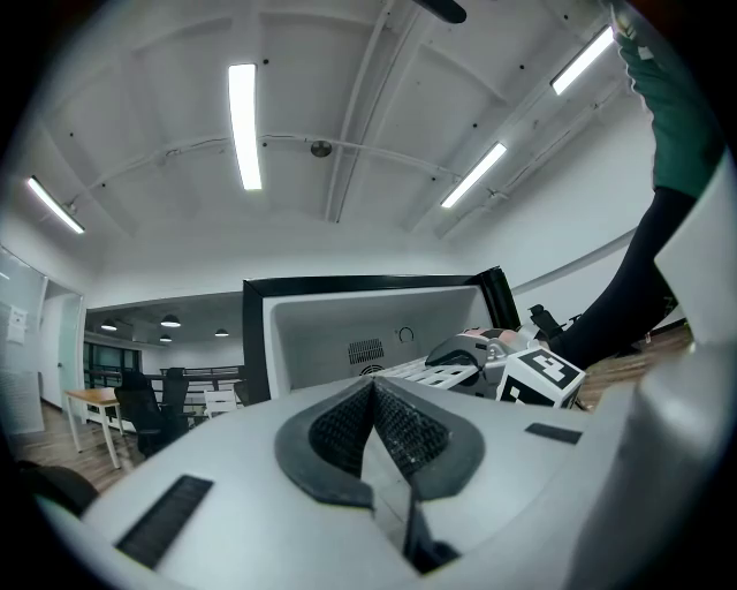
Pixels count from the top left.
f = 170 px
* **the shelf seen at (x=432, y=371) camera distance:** 22.6 centimetres
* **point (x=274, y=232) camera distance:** 259.8 centimetres
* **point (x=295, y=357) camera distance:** 33.3 centimetres
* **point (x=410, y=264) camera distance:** 347.5 centimetres
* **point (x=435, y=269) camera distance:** 370.8 centimetres
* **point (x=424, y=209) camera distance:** 306.9 centimetres
